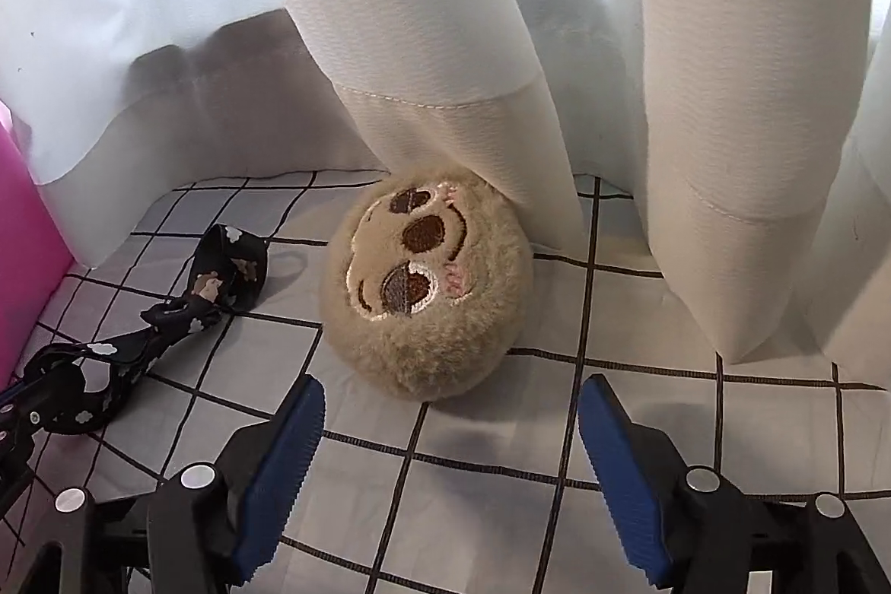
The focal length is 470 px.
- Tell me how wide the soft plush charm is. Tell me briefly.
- About 0.06m across.
